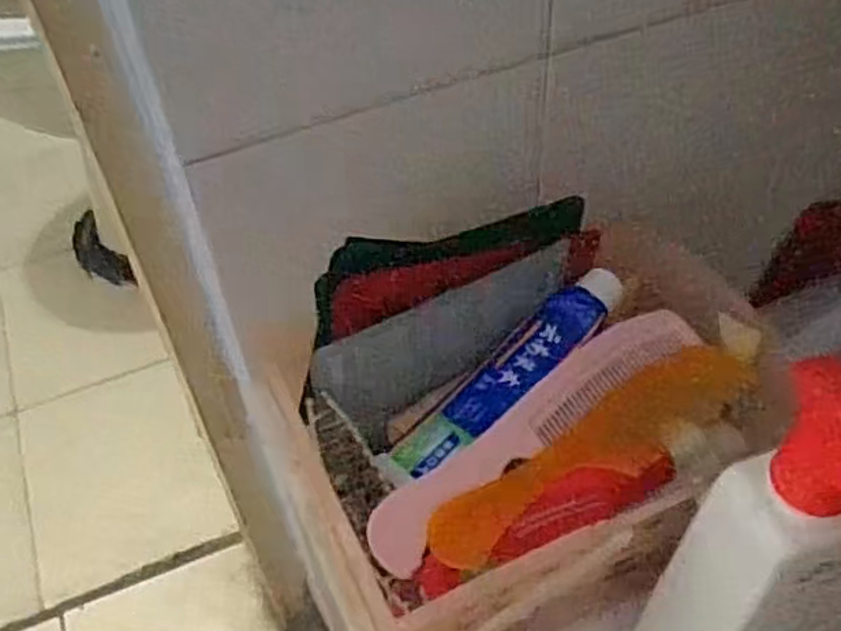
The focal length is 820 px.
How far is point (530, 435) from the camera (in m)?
0.42
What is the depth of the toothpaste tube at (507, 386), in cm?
44.2
